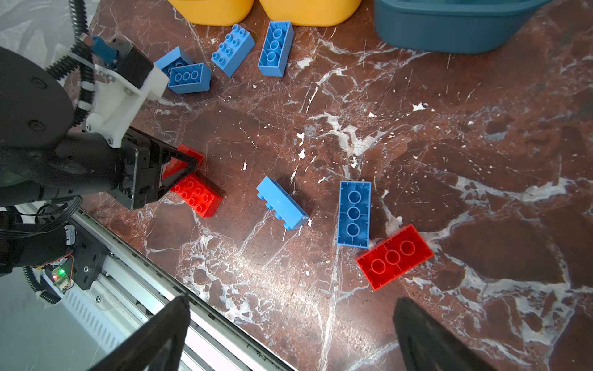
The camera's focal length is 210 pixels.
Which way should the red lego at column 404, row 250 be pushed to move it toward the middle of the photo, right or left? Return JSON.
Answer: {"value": "left"}
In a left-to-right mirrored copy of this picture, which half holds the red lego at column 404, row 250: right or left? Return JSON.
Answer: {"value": "left"}
